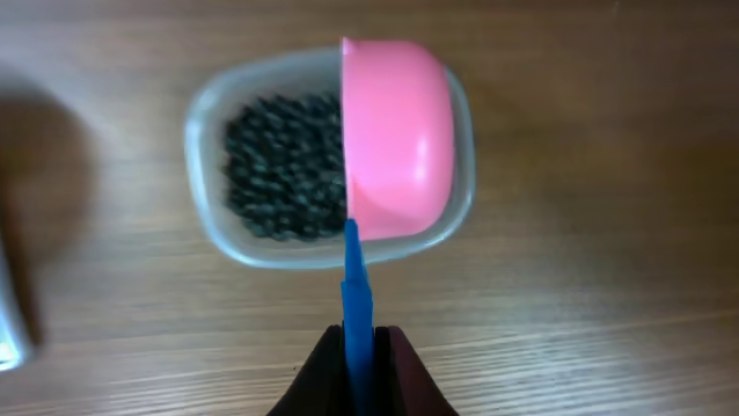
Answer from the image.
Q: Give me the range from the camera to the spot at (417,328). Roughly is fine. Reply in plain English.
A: The distance between the lens and the spot at (417,328) is 0.31 m.
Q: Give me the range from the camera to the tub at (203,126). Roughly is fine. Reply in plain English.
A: The distance between the lens and the tub at (203,126) is 0.21 m.
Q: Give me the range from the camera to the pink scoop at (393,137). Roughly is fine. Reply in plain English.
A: The distance between the lens and the pink scoop at (393,137) is 0.13 m.
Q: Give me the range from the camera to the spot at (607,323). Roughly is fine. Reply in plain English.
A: The distance between the lens and the spot at (607,323) is 0.32 m.
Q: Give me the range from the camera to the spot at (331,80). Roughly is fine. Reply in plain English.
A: The distance between the lens and the spot at (331,80) is 0.22 m.
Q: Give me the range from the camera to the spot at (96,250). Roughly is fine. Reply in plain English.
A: The distance between the lens and the spot at (96,250) is 0.28 m.
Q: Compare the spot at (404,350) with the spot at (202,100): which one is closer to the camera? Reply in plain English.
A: Of the spot at (404,350) and the spot at (202,100), the lower depth value goes to the spot at (404,350).
